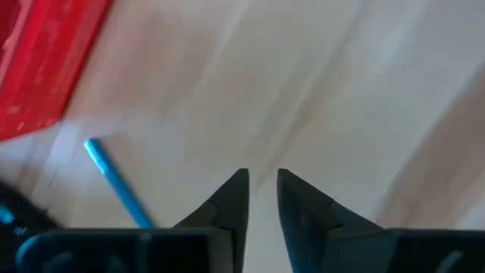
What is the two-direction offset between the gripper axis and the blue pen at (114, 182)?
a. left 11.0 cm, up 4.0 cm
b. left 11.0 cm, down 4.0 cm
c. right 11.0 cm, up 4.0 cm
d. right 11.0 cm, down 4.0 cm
b. left 11.0 cm, down 4.0 cm
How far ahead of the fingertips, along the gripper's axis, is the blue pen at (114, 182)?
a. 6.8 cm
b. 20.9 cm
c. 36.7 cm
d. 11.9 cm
a. 6.8 cm
